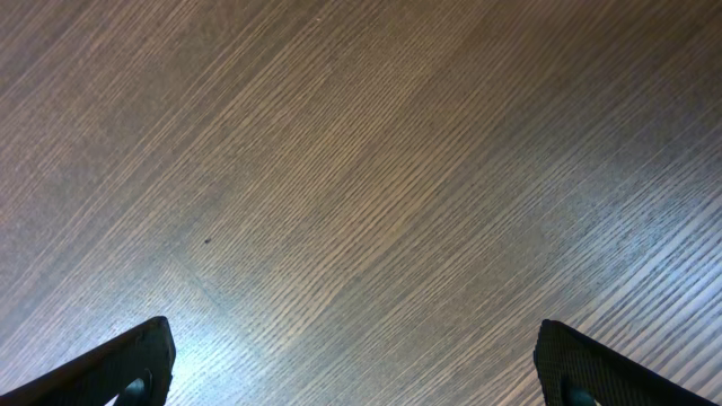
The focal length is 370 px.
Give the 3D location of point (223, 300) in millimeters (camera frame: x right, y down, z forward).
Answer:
(-91, 67, 247)

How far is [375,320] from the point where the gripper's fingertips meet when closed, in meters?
0.149

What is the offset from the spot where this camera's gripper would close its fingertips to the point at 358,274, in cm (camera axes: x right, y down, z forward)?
(0.1, 1.2, 14.3)

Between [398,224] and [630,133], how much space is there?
5.91 inches

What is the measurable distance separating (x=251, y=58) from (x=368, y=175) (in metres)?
0.110

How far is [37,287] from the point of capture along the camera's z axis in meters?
0.261

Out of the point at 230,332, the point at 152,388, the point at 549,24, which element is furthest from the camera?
the point at 230,332

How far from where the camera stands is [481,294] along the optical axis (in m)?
0.230

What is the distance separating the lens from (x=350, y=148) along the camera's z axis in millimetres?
236

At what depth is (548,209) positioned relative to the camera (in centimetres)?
22.5

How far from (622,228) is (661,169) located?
4.2cm

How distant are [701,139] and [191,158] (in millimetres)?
318

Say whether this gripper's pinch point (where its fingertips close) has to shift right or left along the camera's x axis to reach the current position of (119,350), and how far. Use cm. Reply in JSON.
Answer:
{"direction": "left", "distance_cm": 4.8}

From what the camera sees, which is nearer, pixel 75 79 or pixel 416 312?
pixel 416 312

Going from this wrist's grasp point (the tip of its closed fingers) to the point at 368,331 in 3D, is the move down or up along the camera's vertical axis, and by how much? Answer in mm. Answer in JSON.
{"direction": "down", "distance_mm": 49}

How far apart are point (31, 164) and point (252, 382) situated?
0.727 ft

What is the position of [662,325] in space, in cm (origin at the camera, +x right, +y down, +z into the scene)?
(18.5, 7.5, 22.0)

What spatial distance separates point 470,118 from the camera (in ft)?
0.749

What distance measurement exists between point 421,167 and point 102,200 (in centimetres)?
22.2

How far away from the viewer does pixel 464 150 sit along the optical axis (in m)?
0.229

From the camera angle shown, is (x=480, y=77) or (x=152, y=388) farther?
(x=480, y=77)

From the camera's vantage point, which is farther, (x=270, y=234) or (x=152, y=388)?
(x=270, y=234)

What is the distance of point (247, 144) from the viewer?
24.3 centimetres

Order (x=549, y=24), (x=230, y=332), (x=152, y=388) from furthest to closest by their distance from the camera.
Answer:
(x=230, y=332)
(x=549, y=24)
(x=152, y=388)

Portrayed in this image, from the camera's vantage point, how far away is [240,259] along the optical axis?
0.245 m

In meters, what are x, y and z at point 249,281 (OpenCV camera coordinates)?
(-0.072, 0.054, 0.245)

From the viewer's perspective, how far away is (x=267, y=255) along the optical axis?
243 millimetres
